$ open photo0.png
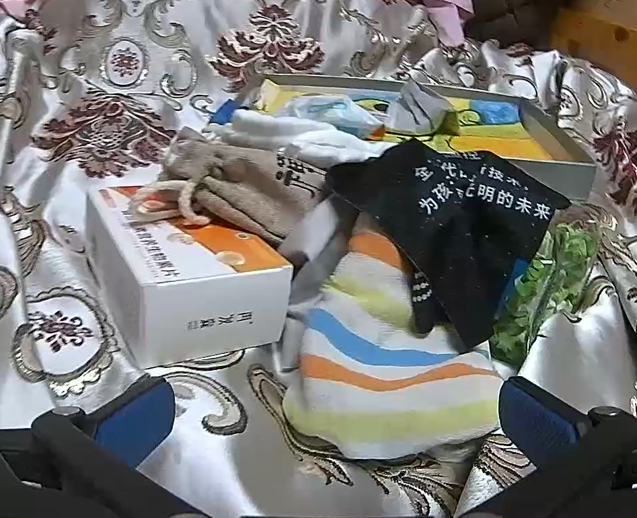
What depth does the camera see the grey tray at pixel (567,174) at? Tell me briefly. Looks like 407 mm.
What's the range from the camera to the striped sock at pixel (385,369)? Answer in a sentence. The camera is 222 mm from the striped sock at pixel (385,369).
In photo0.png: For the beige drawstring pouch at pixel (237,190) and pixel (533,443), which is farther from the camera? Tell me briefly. Farther: the beige drawstring pouch at pixel (237,190)
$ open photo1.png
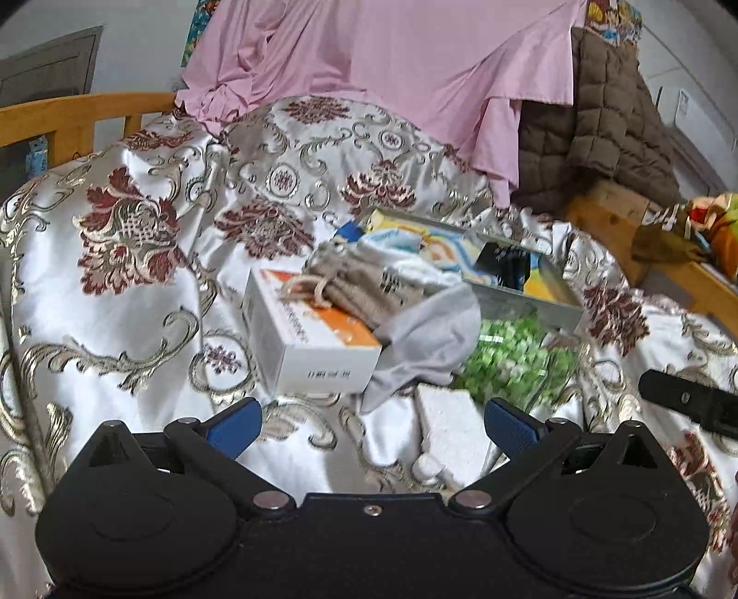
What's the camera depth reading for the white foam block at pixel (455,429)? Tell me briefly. Approximately 252 mm.
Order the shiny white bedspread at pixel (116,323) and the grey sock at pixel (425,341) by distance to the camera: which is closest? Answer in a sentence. That's the shiny white bedspread.
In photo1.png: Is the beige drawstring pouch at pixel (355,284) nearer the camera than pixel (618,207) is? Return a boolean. true
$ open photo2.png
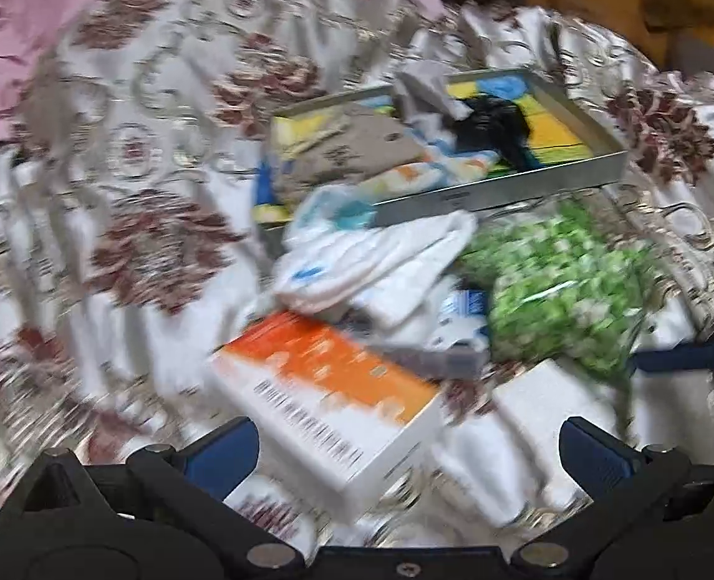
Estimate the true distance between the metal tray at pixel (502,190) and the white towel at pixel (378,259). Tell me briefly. About 175 mm.
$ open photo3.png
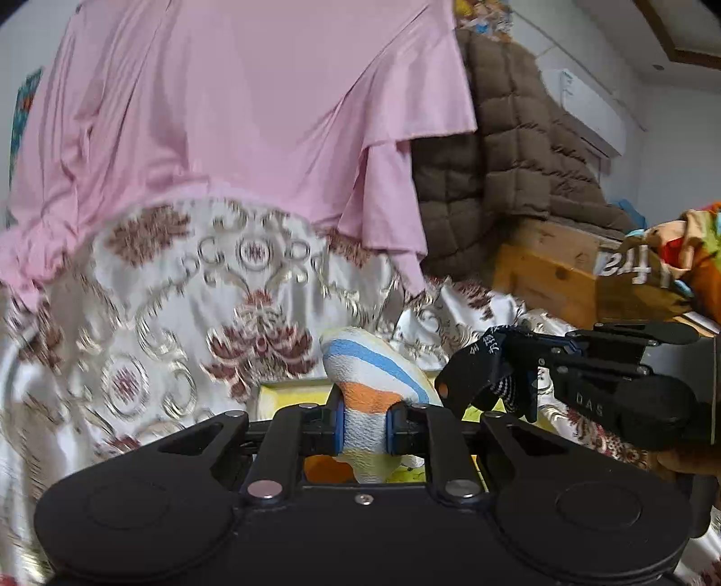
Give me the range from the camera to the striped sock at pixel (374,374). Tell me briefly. 132 mm from the camera.
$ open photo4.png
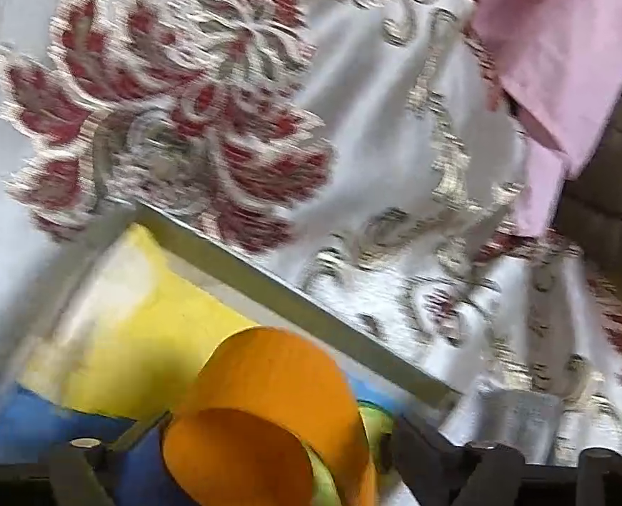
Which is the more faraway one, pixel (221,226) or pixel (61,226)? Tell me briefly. Pixel (221,226), I'd say.
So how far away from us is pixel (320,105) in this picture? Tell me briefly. 268 mm or so.
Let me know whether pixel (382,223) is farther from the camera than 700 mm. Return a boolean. false
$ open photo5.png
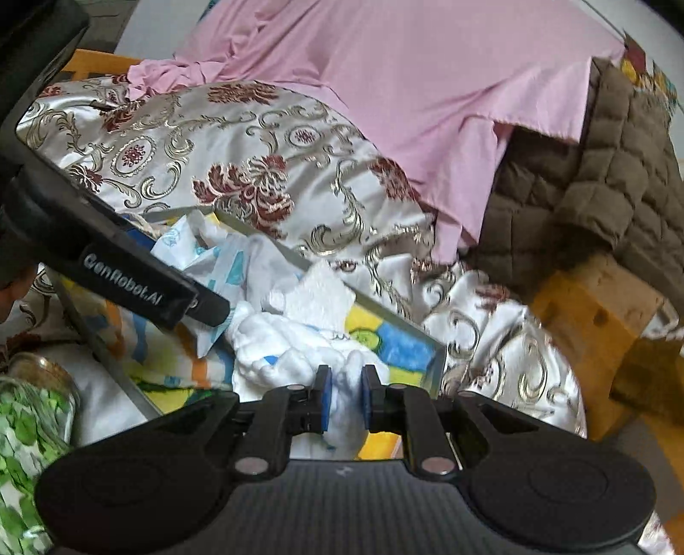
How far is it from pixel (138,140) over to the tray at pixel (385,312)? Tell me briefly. Close to 463 mm.
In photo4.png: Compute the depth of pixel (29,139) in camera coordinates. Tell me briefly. 194 mm from the camera.
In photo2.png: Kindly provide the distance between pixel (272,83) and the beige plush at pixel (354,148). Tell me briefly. Close to 260 mm.
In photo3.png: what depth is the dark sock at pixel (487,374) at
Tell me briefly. 229 mm from the camera.
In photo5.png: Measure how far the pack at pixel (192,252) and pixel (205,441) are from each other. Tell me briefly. About 156 mm apart.
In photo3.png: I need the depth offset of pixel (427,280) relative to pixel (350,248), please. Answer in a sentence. It's 102 mm deeper.
